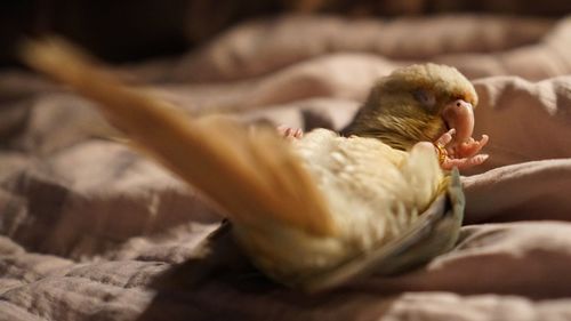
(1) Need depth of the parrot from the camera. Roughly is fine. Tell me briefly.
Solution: About 41 centimeters.
